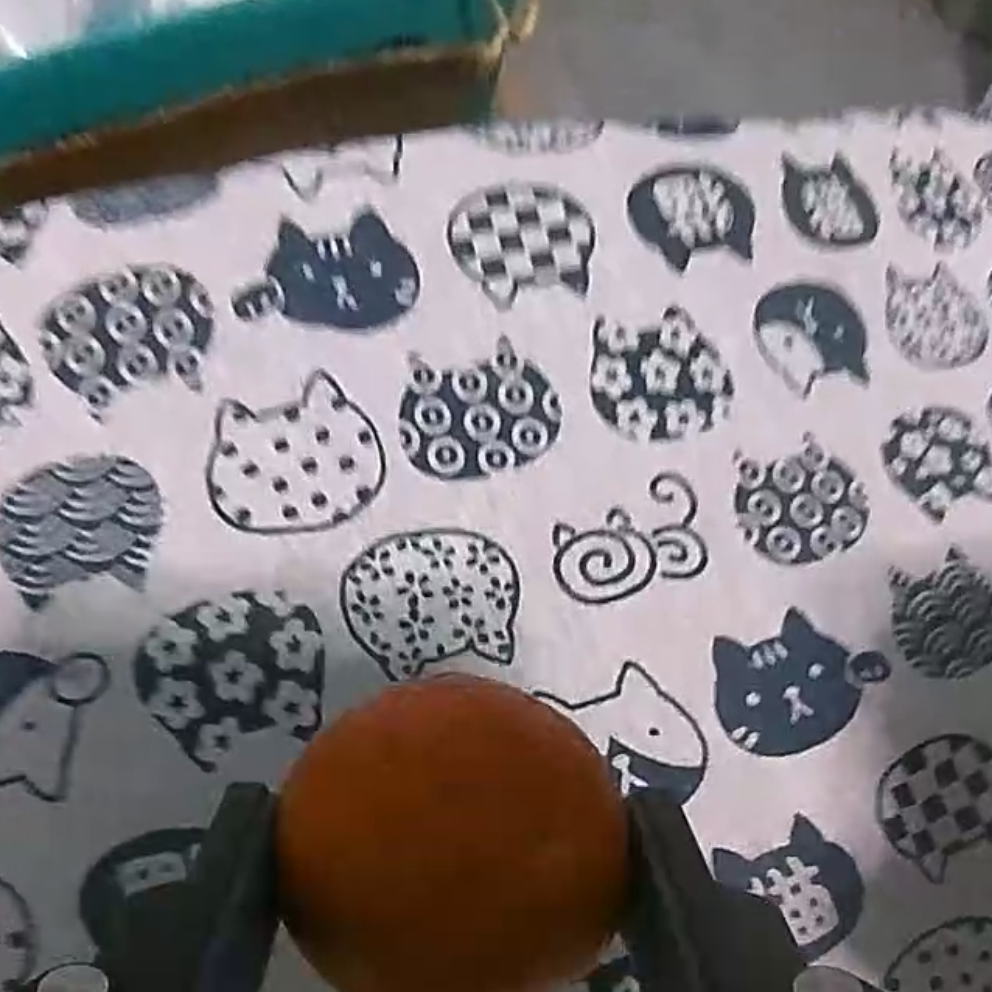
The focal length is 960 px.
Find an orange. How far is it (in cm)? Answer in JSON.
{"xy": [453, 841], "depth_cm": 9.8}
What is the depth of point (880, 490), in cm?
24.1
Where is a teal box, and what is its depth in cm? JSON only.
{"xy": [125, 76], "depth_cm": 32.4}
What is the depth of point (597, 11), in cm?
95.5
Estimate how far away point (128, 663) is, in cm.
19.5
